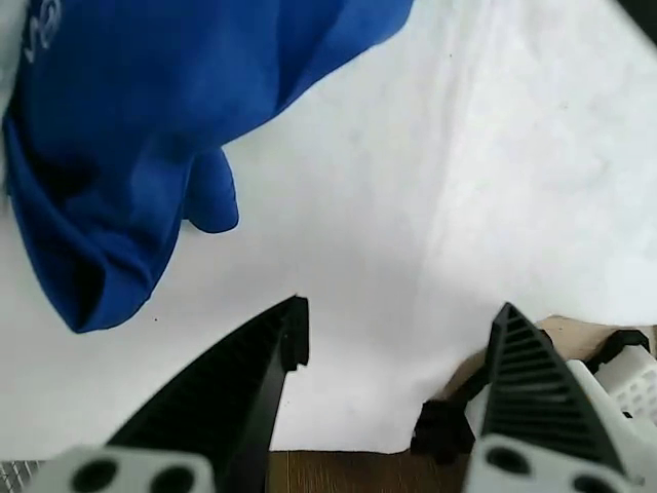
From where the picture was taken, pixel x=443, y=86 is about 16.8 centimeters away.
The depth gap between pixel x=598, y=59 and the farther pixel x=112, y=347 is 4.1 centimeters.
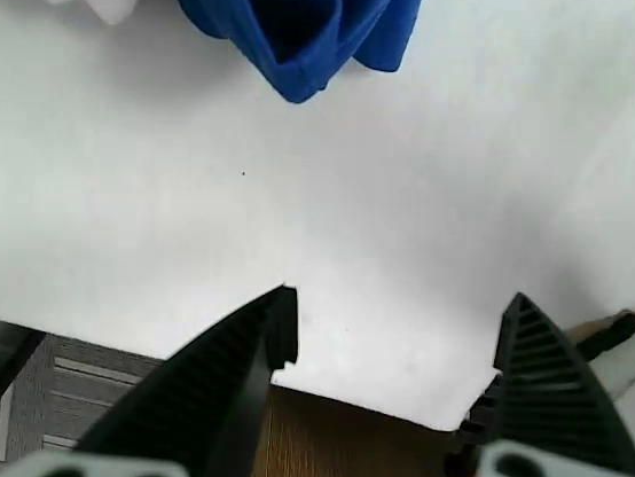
From where the picture was taken, pixel x=166, y=267 is about 20.4 centimeters away.
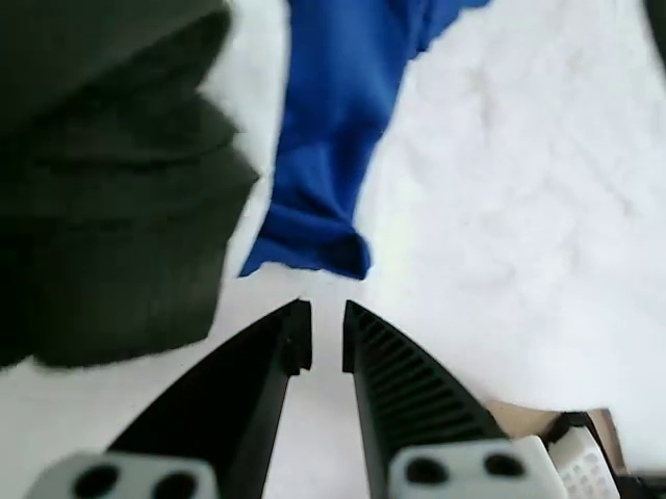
From where the picture was taken, pixel x=596, y=156 is about 19.7 centimeters away.
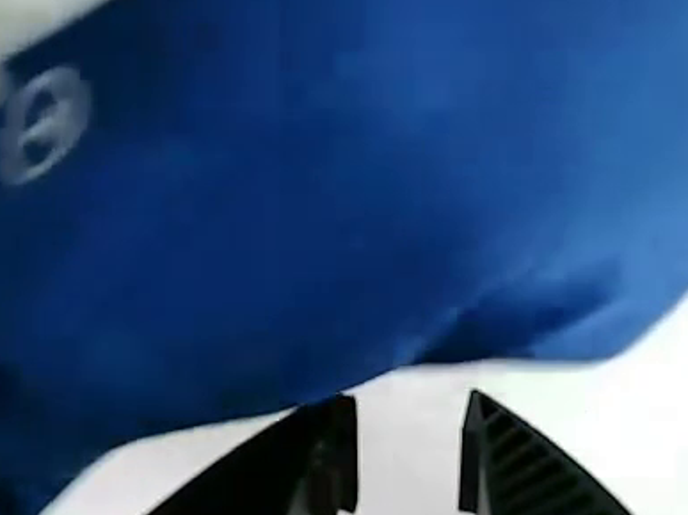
From where the picture was taken, pixel x=431, y=501 is about 20.0 centimeters away.
